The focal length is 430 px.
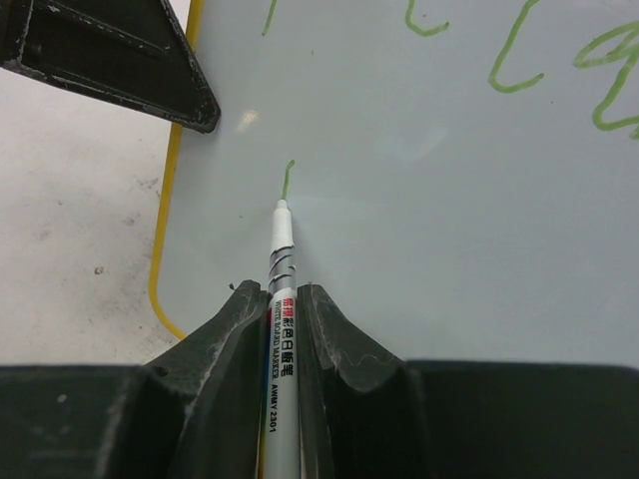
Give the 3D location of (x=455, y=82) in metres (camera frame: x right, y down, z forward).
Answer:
(0.045, -0.052, 0.145)

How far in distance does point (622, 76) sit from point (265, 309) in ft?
0.392

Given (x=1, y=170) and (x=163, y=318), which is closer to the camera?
(x=163, y=318)

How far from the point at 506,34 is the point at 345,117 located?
0.193ft

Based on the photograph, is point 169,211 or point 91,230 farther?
point 91,230

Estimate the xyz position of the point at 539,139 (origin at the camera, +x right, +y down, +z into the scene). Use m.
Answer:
(0.068, -0.031, 0.138)

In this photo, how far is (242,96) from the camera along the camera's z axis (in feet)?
0.611

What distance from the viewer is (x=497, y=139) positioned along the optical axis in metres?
0.144

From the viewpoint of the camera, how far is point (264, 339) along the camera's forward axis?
11.5 cm

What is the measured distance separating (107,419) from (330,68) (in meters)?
0.157

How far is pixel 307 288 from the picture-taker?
13.2 centimetres

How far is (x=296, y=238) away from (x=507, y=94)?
0.325ft

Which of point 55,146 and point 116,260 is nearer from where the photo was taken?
point 116,260

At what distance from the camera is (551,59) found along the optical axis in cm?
13.1

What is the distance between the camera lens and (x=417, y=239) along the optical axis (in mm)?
167

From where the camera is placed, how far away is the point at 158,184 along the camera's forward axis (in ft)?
1.158

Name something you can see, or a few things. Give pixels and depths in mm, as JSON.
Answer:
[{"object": "white marker", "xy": [280, 250], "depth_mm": 156}]

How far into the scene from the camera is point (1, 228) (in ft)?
1.040
